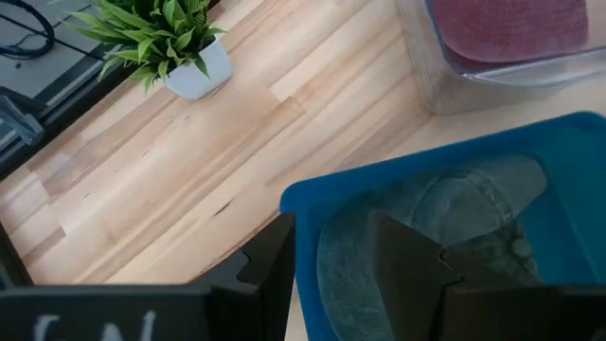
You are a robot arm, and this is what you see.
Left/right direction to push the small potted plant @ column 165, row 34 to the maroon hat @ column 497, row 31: right.
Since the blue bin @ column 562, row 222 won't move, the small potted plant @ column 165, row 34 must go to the right in the image to meet it.
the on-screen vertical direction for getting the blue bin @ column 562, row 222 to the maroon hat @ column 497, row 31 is up
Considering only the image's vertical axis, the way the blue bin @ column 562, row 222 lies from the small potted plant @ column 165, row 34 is down.
